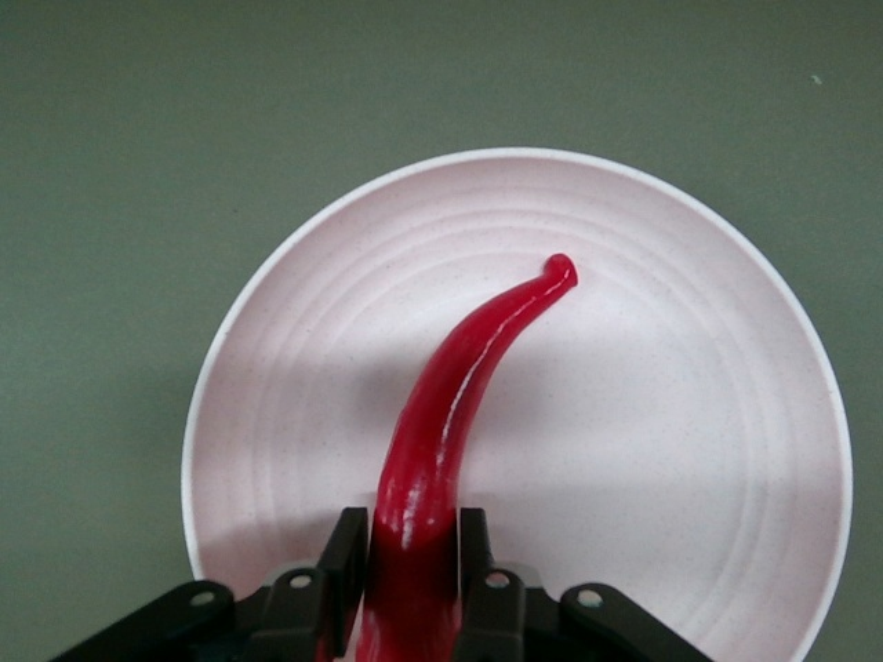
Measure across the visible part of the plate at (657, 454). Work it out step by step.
True size ≈ 18.8 cm
Edges: (211, 348), (847, 432)
Size in pixels = √((847 - 211)² + (432 - 348)²) = 642 px
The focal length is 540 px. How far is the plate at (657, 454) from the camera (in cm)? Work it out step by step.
Distance from the camera = focal length · true size / size in pixels = 540 · 18.8 / 642 = 15.8 cm
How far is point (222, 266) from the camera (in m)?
0.183
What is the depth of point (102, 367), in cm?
18.2
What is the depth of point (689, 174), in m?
0.183
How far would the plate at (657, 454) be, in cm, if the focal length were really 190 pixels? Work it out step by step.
Distance from the camera = focal length · true size / size in pixels = 190 · 18.8 / 642 = 5.6 cm
